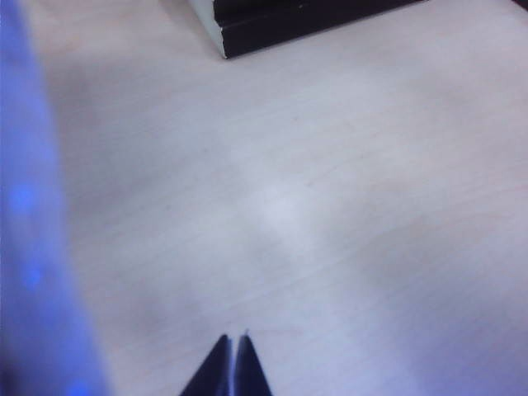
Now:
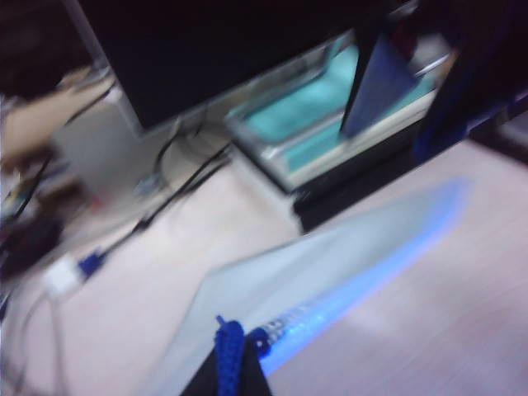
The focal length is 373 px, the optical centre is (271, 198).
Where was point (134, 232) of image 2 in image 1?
out of view
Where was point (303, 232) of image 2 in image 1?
[224, 55]
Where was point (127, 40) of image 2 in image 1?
out of view
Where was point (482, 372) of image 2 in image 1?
[437, 297]
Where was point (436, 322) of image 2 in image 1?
[386, 215]
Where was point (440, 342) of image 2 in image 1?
[385, 244]
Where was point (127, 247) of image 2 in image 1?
out of view
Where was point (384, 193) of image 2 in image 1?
[360, 26]
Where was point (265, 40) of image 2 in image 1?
out of view
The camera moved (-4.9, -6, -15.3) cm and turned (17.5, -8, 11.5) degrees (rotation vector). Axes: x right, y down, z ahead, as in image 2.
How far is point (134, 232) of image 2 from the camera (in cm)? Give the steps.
Match in image 1: out of view, so can't triangulate
Estimated depth ≈ 58.0 cm
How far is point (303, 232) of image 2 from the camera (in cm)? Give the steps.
Match in image 1: (224, 55)
Lens distortion: small
Corrected for the turn = (224, 55) rotated by (-17.5, 8, -11.5) degrees = (263, 182)
Parallax in y = 182 − 232 = -50 px
Pixels from centre = 182 − 198 = -16 px
Depth = (focal length × move down − pixels from centre × move ahead) / parallax = (373 × (-6) − (-16) × (-15.3)) / (-50) = (-2238 − 244.8) / (-50) = -2482.8 / (-50) = 49.7 cm
